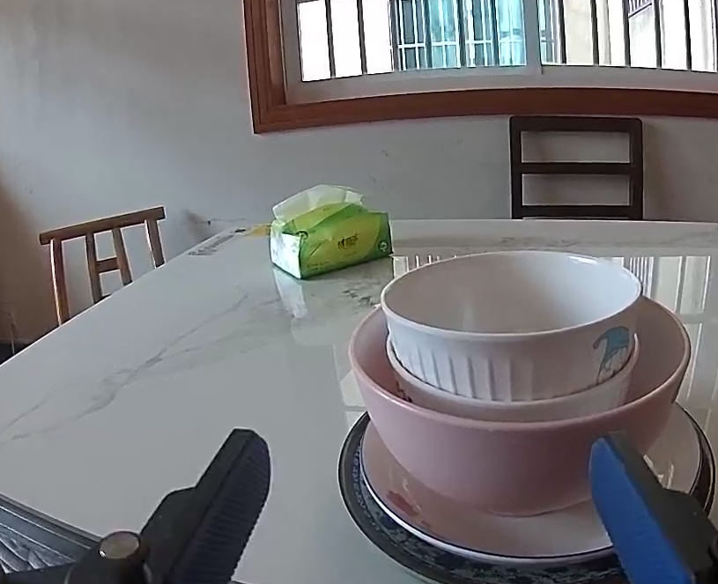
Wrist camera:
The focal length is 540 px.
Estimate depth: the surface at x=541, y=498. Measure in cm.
17.9 cm, roughly.
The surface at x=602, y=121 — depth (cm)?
120.1 cm from the camera.
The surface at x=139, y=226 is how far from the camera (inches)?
Approximately 61.6 in.
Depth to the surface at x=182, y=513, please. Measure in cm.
Looks like 8.4 cm.
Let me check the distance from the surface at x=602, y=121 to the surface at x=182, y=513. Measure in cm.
approx 136.4 cm
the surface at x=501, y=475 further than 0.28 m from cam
Nope
